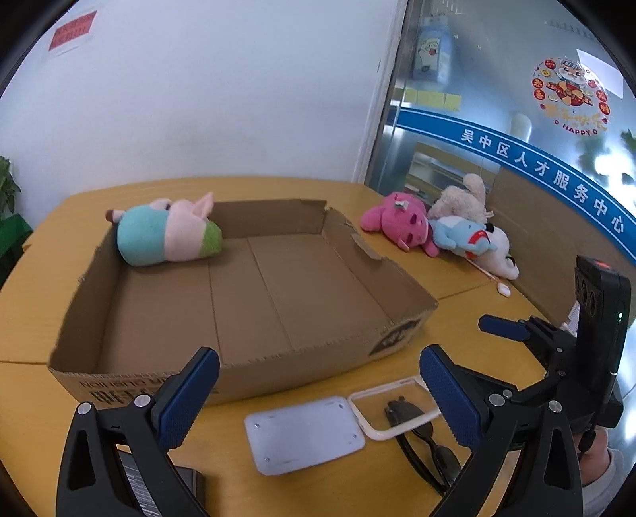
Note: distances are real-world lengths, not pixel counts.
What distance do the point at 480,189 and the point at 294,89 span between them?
0.770 meters

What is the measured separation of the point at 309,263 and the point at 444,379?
1.262 ft

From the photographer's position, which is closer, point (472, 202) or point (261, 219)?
point (261, 219)

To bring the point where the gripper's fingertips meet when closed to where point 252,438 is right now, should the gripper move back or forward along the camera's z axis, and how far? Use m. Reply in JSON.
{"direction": "forward", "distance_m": 0.046}

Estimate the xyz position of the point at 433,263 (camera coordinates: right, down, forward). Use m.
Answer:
(0.301, -0.032, 0.589)

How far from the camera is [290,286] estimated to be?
389mm

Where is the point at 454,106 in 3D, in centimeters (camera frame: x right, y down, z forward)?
(53.7, -66.3, 68.1)

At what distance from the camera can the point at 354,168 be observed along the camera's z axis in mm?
1097

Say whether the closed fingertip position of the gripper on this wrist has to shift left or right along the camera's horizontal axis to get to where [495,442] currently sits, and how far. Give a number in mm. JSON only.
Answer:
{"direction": "right", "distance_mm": 50}

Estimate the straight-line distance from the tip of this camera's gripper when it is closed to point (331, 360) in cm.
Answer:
12.3

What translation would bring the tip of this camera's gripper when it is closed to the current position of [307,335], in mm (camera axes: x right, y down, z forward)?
(-15, 45, 184)

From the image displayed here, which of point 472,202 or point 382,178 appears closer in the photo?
point 472,202

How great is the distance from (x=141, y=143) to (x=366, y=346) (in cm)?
95.6

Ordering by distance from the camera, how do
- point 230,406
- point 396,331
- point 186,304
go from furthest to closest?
point 186,304 > point 396,331 > point 230,406

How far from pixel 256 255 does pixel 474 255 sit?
0.539 meters

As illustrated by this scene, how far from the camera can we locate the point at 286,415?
0.658ft

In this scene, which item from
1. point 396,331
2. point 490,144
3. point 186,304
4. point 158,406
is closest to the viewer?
point 158,406

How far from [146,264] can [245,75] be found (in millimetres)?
774

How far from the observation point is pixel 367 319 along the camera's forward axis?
1.195ft

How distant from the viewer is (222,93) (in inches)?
25.61

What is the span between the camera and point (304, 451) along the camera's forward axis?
17.5cm

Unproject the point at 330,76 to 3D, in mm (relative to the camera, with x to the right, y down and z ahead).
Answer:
(51, -816, 760)

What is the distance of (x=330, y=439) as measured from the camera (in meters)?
0.189

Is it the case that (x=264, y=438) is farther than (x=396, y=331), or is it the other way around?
(x=396, y=331)

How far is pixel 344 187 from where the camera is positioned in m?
1.003

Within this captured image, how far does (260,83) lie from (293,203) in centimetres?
60.9

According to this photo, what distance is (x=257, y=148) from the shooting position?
2.784ft
